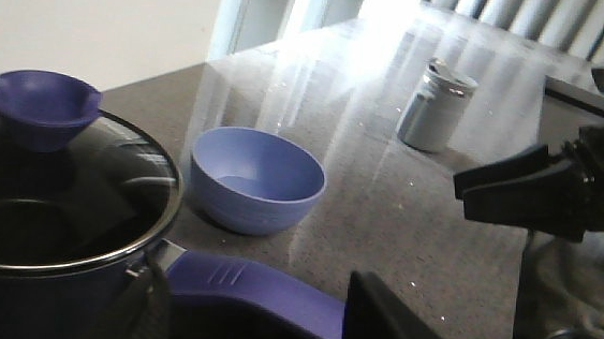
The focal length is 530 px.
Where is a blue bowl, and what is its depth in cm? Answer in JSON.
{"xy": [256, 182], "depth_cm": 62.2}
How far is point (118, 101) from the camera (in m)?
0.73
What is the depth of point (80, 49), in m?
0.68
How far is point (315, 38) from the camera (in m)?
1.33
